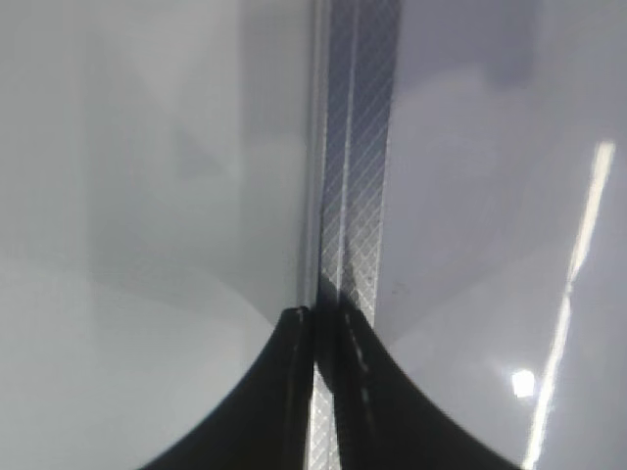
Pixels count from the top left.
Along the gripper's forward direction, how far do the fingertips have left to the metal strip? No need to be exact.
Roughly 2 centimetres ahead of the tips.
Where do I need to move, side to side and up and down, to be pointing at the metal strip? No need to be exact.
The move is 1 centimetre right and 7 centimetres up.
